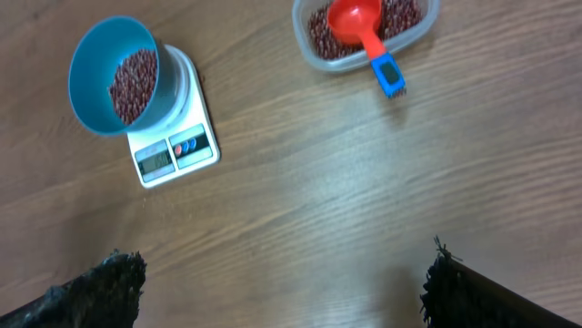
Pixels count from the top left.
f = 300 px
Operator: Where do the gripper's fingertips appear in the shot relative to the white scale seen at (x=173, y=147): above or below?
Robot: below
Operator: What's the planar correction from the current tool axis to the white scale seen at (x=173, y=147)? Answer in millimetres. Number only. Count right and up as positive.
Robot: [-187, -102]
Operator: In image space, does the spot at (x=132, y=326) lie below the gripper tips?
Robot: yes
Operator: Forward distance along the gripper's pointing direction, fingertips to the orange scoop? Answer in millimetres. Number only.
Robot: 328
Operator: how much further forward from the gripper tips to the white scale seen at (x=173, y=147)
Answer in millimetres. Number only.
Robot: 366
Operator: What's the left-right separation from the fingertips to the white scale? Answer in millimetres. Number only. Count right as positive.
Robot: -187
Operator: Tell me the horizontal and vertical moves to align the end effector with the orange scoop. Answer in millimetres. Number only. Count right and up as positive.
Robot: [88, 82]
